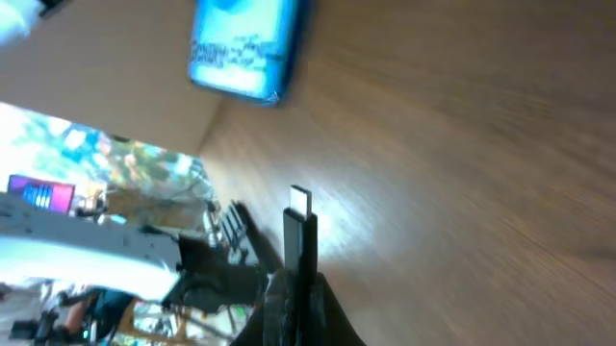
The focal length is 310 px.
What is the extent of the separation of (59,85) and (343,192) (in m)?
0.667

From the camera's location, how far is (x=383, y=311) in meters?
0.335

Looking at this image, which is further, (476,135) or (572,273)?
(476,135)

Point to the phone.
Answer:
[244,43]

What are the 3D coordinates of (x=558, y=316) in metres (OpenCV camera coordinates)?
(0.186, 0.106, 0.227)

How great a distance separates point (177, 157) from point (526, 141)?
2.416m

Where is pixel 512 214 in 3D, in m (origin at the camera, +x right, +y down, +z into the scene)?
(0.178, 0.037, 0.266)

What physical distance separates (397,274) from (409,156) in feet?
0.435

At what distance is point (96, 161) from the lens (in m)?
2.158

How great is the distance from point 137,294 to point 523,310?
0.383 m

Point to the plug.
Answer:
[299,235]

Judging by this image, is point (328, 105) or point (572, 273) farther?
point (328, 105)

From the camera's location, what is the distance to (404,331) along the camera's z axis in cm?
31.3

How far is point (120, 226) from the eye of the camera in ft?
1.189

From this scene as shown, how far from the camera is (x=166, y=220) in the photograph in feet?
7.933

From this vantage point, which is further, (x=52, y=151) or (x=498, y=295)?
(x=52, y=151)

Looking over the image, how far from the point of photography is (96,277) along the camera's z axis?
0.319m

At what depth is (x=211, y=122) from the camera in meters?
0.874

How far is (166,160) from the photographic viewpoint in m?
2.365
